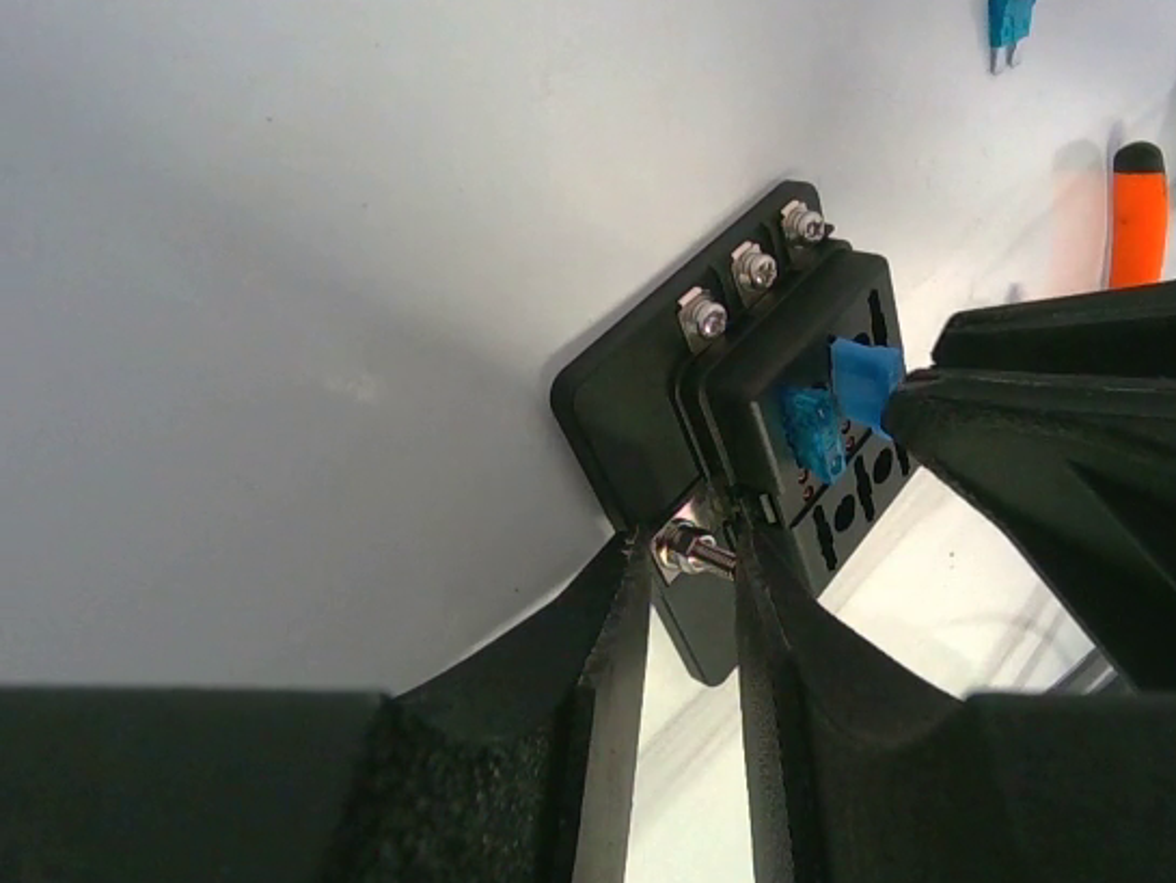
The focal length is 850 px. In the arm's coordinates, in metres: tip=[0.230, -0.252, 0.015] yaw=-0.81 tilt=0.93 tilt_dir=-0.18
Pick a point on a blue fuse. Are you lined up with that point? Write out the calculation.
Blue fuse: pixel (1008, 7)
Going straight down, the gripper lands at: (644, 534)
Offset right in the image ≈ 0.129 m
Offset up in the image ≈ 0.093 m
Image right, in the arm's axes = (cos(yaw), sin(yaw)) = (cos(-0.81), sin(-0.81)) = (0.689, -0.724)
Image up, in the arm's axes = (-sin(yaw), cos(yaw)) = (0.724, 0.689)
Move = offset right · image right + offset up · image up = 0.129 · (0.689, -0.724) + 0.093 · (0.724, 0.689) = (0.156, -0.029) m
New position = tip + move = (0.230, -0.252) + (0.156, -0.029) = (0.386, -0.281) m
Length of the move = √(0.156² + (-0.029)²) = 0.159 m
Lined up (within 0.02 m)? 0.159 ≥ 0.02, so no
